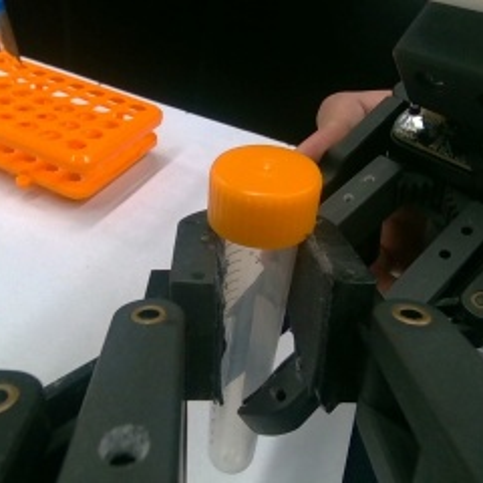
I want the one farther from the camera, the orange cap at (264, 176) or the orange rack.
orange rack
How wide do my fingers need to spread to hold the orange cap at (264, 176)? (Unit: cm) No need to be exact. Just the number.
2
Not the pixel distance, the real one: how far is the orange rack at (55, 127) from the orange cap at (264, 176)? (Unit: cm) No need to be exact. Just the number.
30
